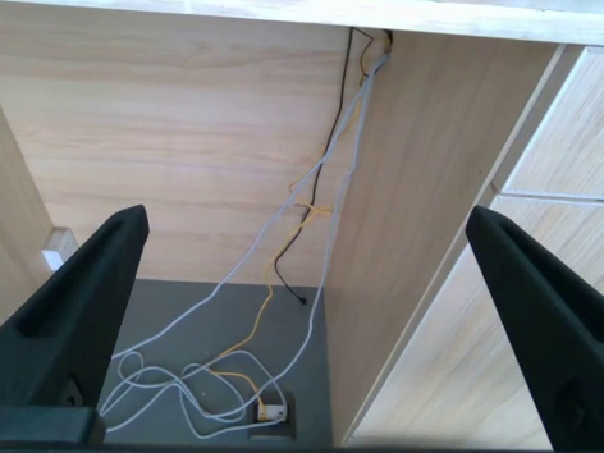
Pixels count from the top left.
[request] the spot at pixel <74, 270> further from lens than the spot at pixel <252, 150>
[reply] No.
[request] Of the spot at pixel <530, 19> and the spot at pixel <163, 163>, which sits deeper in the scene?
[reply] The spot at pixel <163, 163>, by depth.
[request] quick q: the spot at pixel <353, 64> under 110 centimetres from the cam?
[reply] Yes.
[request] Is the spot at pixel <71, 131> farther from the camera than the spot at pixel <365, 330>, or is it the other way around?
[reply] It would be the spot at pixel <71, 131>.
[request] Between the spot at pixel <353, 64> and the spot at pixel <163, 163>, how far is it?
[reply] 45.7 centimetres
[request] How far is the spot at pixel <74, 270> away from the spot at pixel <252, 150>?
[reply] Around 85.6 centimetres, point to point.
